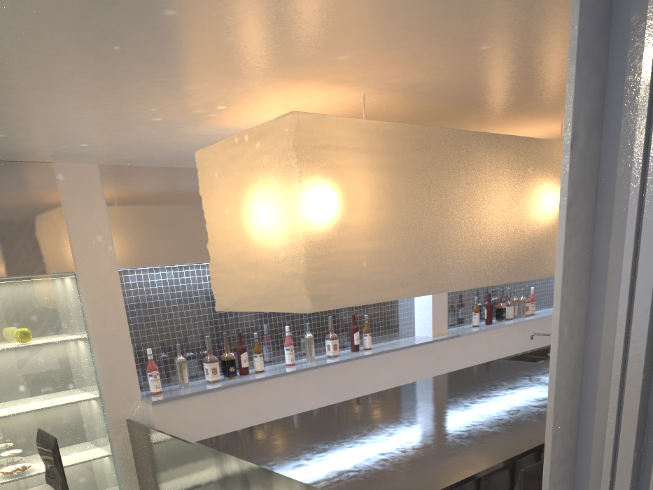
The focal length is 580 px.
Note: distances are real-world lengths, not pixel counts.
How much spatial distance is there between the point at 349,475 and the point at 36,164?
56.6 inches

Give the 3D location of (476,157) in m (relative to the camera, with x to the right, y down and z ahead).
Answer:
(0.42, -0.22, 1.83)

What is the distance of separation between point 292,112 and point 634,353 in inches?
37.2

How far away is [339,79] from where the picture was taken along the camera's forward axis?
1468 millimetres

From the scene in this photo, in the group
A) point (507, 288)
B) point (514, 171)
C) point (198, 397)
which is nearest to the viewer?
point (514, 171)

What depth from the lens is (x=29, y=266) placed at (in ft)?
6.43

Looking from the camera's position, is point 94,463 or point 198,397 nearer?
point 94,463

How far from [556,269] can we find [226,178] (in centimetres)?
105

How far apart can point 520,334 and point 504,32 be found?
2.70m

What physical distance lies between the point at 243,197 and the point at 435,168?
1.70ft

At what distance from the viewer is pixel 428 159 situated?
170cm

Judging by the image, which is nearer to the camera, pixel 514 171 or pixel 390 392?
pixel 514 171

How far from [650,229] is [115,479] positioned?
6.47ft

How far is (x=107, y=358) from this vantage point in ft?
6.86

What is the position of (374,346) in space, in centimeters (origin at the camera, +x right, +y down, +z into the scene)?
(25, 51, 305)

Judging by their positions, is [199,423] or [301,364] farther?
[301,364]

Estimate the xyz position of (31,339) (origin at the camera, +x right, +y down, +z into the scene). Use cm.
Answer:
(-98, 29, 193)

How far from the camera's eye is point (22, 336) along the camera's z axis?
1909 millimetres

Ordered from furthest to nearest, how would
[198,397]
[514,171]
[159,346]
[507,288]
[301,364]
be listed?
[507,288]
[301,364]
[159,346]
[198,397]
[514,171]

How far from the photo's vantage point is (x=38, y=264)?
6.49 feet

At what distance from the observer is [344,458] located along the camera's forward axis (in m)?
1.42

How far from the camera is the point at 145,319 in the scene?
91.7 inches

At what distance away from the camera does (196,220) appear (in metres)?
2.38
